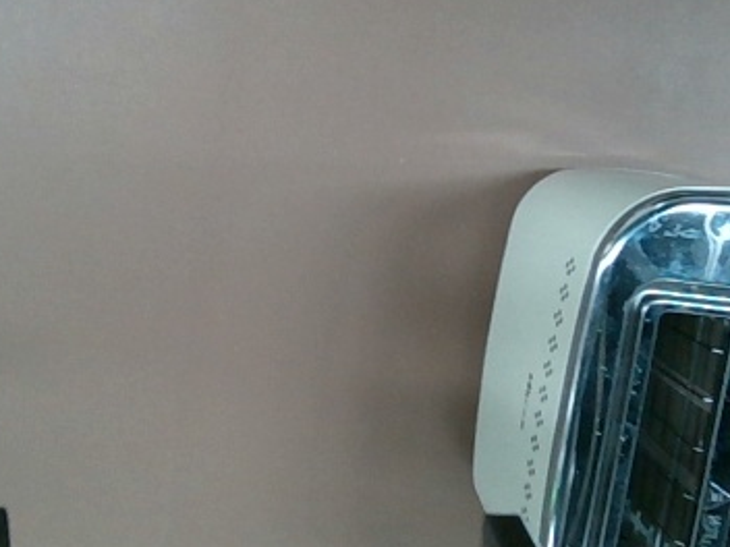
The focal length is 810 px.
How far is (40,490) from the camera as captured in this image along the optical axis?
55.2cm

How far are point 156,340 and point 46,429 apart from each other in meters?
0.101

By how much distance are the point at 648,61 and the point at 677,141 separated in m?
0.057

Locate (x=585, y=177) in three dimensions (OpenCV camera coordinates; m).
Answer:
(0.131, -0.058, 0.486)

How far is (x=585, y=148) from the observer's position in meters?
0.535

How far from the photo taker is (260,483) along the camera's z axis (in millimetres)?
563

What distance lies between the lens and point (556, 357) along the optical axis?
1.307 ft

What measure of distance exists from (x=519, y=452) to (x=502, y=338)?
84 mm

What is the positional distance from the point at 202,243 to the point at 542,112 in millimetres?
239

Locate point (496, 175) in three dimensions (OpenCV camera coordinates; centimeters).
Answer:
(8.6, -6.5, 53.4)

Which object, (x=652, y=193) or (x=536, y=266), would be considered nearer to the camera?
(x=652, y=193)

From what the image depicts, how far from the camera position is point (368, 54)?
0.513 meters

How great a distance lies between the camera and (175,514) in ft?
1.846

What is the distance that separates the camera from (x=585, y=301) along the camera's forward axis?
373 millimetres

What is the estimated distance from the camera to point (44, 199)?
0.514 meters

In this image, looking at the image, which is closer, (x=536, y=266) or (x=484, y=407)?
(x=536, y=266)

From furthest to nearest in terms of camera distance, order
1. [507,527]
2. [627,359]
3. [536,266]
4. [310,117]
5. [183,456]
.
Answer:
1. [183,456]
2. [310,117]
3. [536,266]
4. [627,359]
5. [507,527]

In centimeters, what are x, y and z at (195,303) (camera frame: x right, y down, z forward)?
(-11.4, 2.0, 53.5)

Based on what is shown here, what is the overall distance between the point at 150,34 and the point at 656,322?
1.131 feet

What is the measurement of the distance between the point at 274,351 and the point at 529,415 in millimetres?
188

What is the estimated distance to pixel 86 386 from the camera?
54.0 cm

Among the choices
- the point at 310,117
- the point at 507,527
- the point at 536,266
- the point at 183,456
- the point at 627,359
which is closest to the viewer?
the point at 507,527

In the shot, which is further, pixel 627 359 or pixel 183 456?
pixel 183 456
